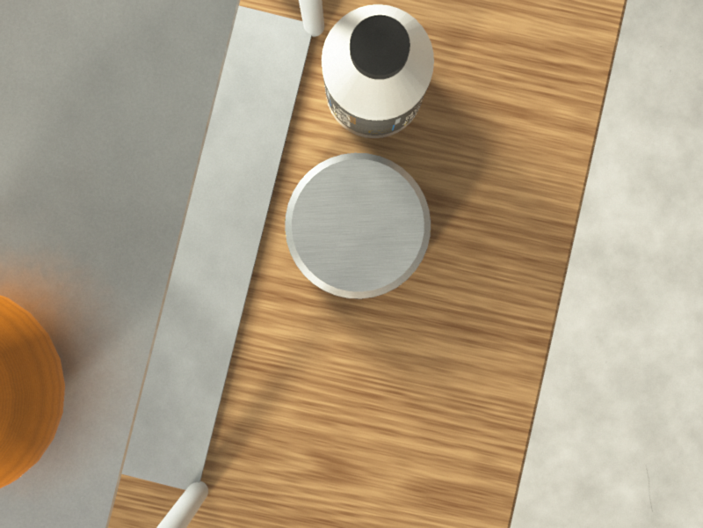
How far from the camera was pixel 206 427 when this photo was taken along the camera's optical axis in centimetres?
71.0

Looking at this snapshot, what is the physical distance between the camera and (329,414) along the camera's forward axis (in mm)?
715

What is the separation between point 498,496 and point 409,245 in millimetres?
165

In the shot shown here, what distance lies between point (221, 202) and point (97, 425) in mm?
333

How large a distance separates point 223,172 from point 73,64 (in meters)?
0.320

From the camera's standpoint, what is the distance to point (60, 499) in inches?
15.36

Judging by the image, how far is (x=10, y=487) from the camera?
39.0 cm

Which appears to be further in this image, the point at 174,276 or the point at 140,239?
the point at 174,276

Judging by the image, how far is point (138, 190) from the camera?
15.40 inches

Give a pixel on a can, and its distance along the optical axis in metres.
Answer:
(358, 225), 0.681 metres

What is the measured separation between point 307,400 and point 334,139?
0.160 meters

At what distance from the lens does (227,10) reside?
39.2 cm

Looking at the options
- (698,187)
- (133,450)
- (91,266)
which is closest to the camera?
(91,266)

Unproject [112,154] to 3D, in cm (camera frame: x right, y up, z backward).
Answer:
(-8.0, 3.6, -39.1)

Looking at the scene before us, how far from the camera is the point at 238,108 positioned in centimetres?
71.2

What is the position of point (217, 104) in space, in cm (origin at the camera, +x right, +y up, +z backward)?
(-8.1, 9.7, -71.2)

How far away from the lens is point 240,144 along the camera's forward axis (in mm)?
712
